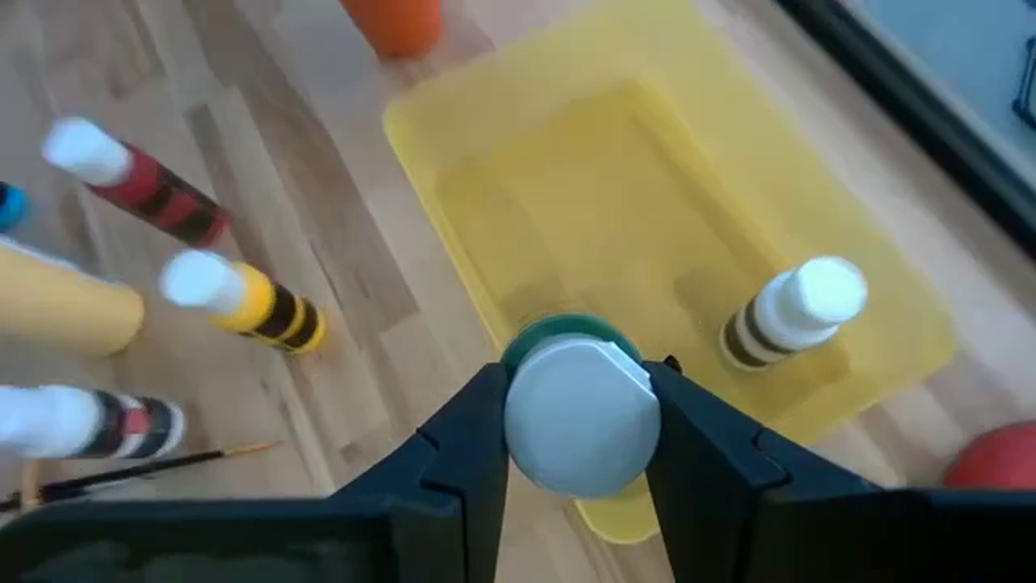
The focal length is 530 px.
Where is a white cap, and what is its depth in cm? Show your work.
Pixel: (581, 412)
Endpoints: (564, 493), (602, 340)
Span in pixels = sqrt((602 - 564)^2 + (493 - 340)^2) = 158 px
Physical span: about 2.6 cm
Distance = focal length * physical span / span in pixels = 530 * 2.6 / 158 = 8.7 cm
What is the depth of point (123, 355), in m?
0.328
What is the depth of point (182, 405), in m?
0.315
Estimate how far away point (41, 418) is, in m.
0.228
